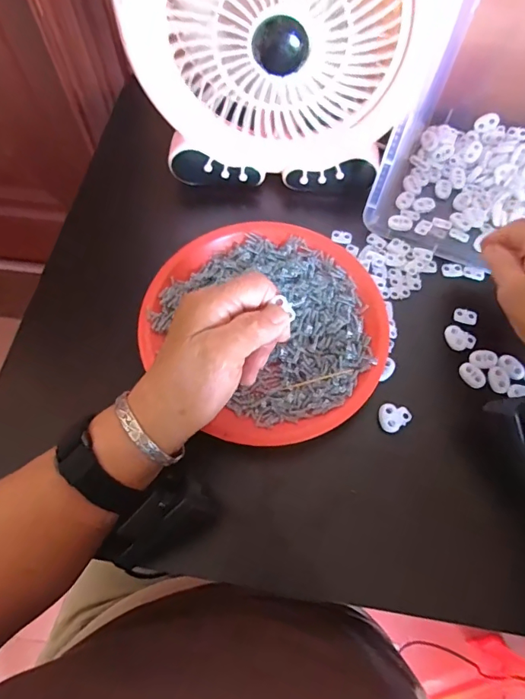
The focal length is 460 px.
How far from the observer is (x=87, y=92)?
555mm

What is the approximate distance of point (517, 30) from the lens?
1.417ft

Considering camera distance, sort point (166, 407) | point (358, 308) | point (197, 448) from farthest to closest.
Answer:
point (358, 308) → point (197, 448) → point (166, 407)

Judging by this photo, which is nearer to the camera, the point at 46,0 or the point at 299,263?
the point at 299,263

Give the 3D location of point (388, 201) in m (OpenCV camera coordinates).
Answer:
(0.121, -0.142, 0.444)

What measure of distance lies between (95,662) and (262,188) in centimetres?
40.7

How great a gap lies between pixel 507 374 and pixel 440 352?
5.5cm

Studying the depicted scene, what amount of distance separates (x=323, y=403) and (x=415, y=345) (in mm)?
106

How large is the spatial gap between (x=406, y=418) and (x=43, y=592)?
0.281 metres

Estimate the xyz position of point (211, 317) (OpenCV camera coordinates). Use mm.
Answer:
(-29, -19, 270)

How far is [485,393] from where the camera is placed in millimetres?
381

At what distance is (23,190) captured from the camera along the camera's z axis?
1354 millimetres

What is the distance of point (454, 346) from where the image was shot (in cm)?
39.5

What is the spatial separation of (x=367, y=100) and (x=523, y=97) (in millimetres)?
183

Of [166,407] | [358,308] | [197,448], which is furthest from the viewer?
[358,308]

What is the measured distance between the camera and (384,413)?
1.207 feet

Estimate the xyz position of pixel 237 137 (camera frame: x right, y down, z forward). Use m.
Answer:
(-0.022, -0.192, 0.420)

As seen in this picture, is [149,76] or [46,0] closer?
[149,76]

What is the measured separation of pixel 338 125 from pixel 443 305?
18.5cm

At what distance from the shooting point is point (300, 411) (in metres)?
0.355

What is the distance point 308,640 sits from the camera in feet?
0.986

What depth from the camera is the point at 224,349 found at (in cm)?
25.8

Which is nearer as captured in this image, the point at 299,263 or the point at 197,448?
the point at 197,448
